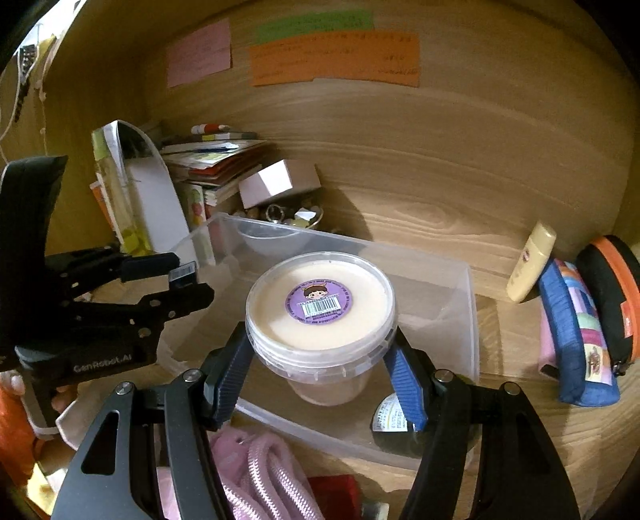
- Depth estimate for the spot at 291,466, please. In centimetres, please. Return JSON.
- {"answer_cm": 11.4}
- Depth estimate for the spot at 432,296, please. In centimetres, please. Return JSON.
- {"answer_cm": 20.7}
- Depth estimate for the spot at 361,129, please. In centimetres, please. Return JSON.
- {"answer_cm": 24.7}
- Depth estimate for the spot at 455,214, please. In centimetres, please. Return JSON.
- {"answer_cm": 26.0}
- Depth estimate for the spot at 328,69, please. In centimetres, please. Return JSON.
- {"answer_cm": 21.3}
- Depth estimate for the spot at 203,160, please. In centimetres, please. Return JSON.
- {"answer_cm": 22.4}
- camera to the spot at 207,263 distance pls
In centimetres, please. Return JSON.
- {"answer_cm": 25.1}
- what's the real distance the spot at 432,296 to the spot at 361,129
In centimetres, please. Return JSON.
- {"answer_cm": 19.5}
